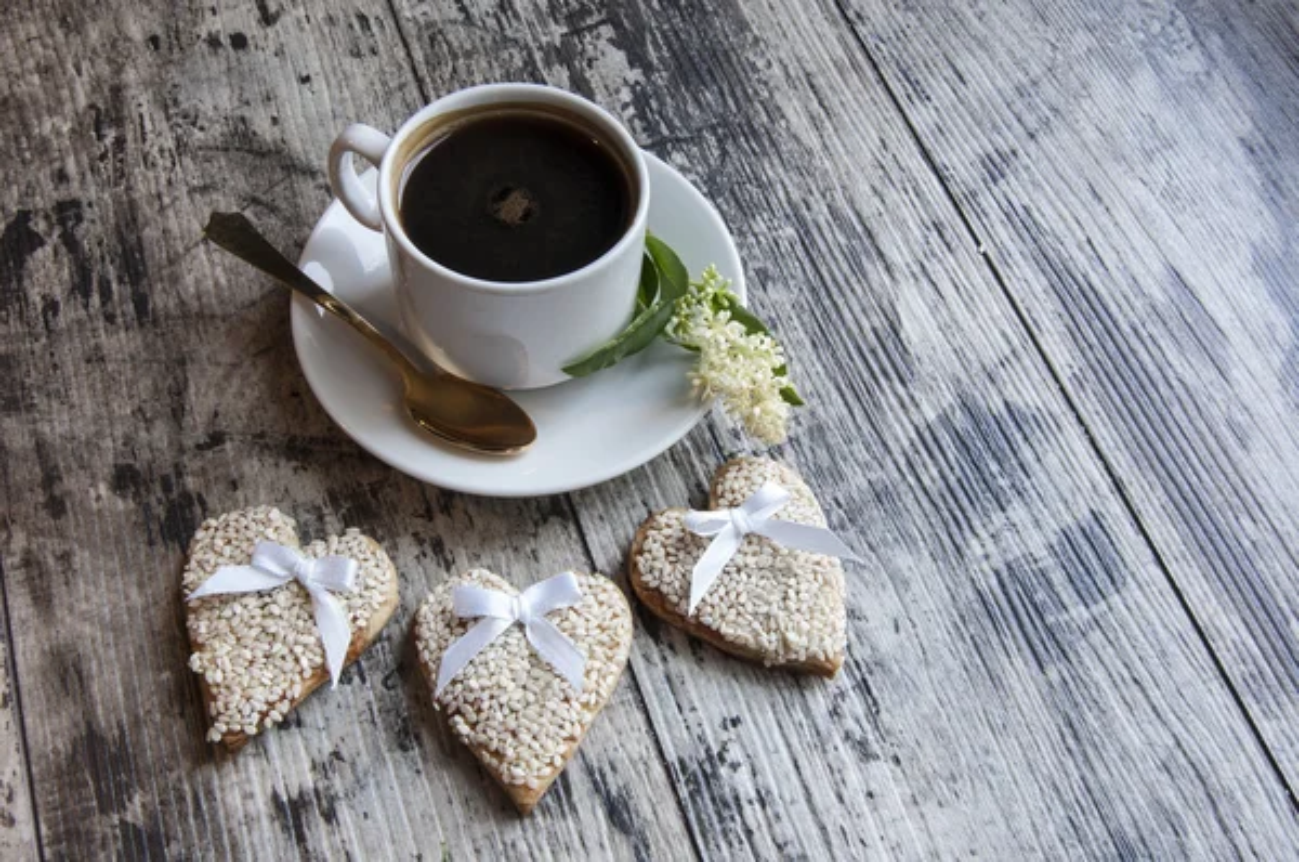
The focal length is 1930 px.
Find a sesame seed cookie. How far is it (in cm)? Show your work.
Location: (525, 683)
Opposite edges: (470, 750), (611, 581)
Size in the image = sqrt((611 - 470)^2 + (750 - 581)^2) = 220 px
Real size ≈ 6.6 cm
Distance = focal length * real size / size in the image = 1930 * 6.6 / 220 = 57.9 cm
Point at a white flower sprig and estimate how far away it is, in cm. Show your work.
Location: (709, 336)
Opposite edges: (641, 289), (789, 410)
Size in the image = sqrt((789 - 641)^2 + (410 - 289)^2) = 191 px
Real size ≈ 5.9 cm
Distance = focal length * real size / size in the image = 1930 * 5.9 / 191 = 59.6 cm
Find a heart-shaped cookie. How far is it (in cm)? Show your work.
Location: (271, 622)
Opposite edges: (208, 739), (347, 531)
Size in the image = sqrt((347 - 208)^2 + (739 - 531)^2) = 250 px
Real size ≈ 7.5 cm
Distance = focal length * real size / size in the image = 1930 * 7.5 / 250 = 57.9 cm
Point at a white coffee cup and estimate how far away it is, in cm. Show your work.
Location: (483, 306)
Opposite edges: (360, 124), (589, 351)
Size in the image = sqrt((589 - 360)^2 + (351 - 124)^2) = 322 px
Real size ≈ 9.7 cm
Distance = focal length * real size / size in the image = 1930 * 9.7 / 322 = 58.1 cm
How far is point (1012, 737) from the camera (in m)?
0.595
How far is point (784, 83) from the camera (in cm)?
70.7
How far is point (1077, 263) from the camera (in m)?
0.678
